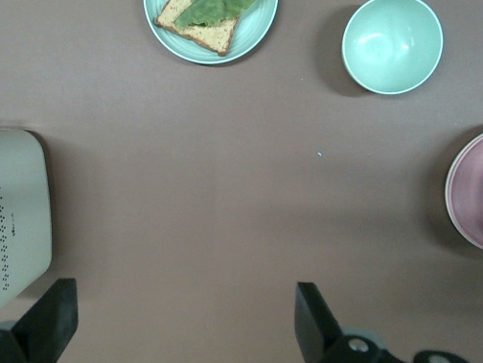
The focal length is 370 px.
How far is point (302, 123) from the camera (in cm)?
57.3
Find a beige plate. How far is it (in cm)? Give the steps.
Position in the image: (449, 200)
Edges: (477, 246), (479, 135)
Size in pixels = √((479 − 477)² + (246 − 135)²) = 111 px
Physical size ≈ 16.3 cm
Distance from the camera = focal length × physical size ÷ size in pixels = 370 × 16.3 ÷ 111 = 54.3 cm
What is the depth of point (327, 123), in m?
0.570
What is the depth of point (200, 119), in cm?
58.2
